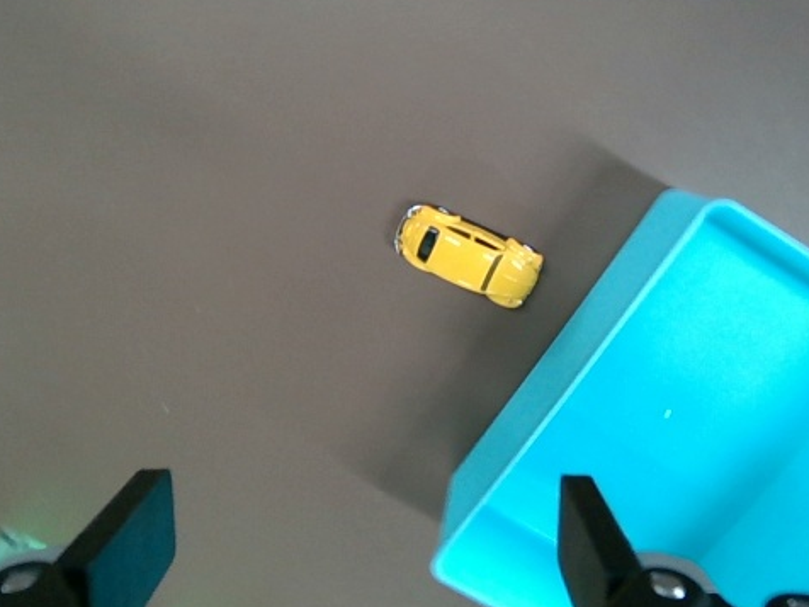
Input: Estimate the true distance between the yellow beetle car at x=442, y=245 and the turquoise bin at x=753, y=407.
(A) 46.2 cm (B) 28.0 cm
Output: (B)
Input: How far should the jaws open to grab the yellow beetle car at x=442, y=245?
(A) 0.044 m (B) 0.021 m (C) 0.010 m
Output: (A)
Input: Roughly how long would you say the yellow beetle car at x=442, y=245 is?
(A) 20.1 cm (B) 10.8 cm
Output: (B)
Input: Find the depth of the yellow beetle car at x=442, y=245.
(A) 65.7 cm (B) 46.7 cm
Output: (B)
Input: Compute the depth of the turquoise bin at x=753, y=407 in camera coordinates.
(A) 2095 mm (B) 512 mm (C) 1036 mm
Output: (B)
